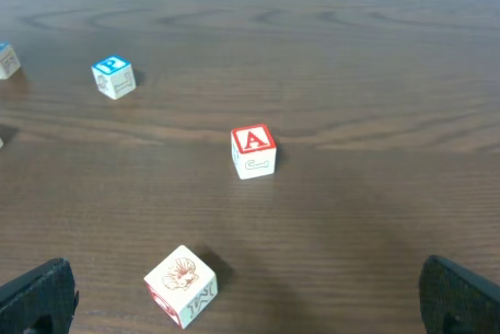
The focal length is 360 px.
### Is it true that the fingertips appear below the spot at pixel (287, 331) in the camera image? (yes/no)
no

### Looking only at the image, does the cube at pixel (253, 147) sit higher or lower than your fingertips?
higher

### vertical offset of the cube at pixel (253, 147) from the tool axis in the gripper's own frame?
down: 3.9 centimetres

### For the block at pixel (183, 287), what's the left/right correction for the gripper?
left: 3.4 centimetres

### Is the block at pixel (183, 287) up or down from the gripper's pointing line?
down

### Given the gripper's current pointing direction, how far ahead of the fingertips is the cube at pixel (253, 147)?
about 18.4 centimetres

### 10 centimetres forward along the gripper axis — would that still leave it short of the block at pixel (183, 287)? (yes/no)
no

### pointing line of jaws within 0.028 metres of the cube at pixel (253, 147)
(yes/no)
no

